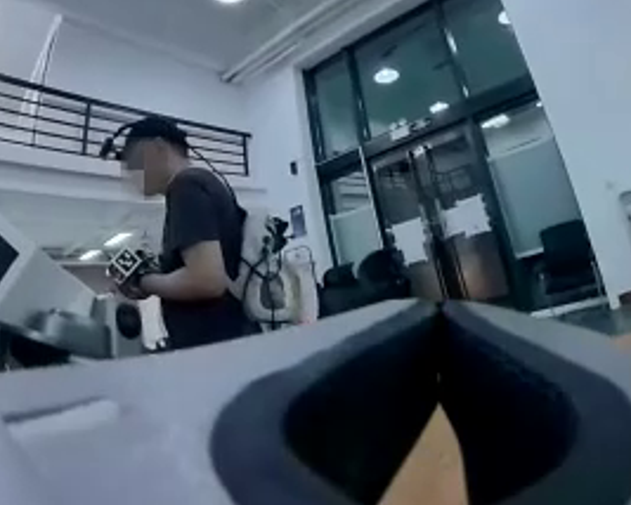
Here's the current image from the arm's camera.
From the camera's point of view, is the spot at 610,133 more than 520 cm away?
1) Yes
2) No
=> 2
